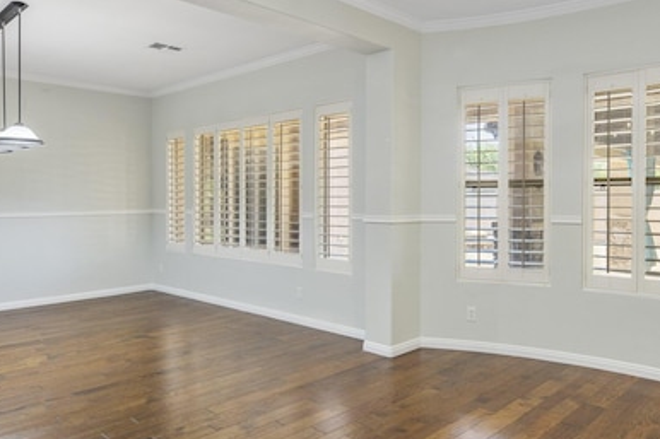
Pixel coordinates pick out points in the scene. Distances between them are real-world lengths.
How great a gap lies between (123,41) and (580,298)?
4814 mm

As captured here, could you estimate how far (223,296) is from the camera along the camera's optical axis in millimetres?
7107

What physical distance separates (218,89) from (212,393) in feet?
14.1

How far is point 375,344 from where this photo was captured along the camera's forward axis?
15.6 ft

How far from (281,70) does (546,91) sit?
2960mm

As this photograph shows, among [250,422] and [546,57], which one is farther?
[546,57]

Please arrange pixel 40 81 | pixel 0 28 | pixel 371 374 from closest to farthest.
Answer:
1. pixel 371 374
2. pixel 0 28
3. pixel 40 81

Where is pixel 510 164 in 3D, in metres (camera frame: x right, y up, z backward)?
(1.50, 0.45, -4.47)

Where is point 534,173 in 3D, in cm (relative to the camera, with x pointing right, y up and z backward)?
(165, 37, -434)

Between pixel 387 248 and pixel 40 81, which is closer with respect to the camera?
pixel 387 248

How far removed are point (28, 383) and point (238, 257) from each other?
286 centimetres

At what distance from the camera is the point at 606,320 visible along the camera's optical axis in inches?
156

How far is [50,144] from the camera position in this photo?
7524mm

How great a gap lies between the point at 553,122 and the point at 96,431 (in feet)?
12.4

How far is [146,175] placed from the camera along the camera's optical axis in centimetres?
842

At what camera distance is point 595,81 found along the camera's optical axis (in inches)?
159

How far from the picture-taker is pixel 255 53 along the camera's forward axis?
606cm

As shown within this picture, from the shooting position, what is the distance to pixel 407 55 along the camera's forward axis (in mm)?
4755

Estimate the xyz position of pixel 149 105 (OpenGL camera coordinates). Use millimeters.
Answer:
(-2525, 1623, -8421)

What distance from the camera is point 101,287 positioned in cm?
799

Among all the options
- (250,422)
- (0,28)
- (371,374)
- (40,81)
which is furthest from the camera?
(40,81)

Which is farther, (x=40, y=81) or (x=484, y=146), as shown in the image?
(x=40, y=81)

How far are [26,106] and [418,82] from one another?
504cm
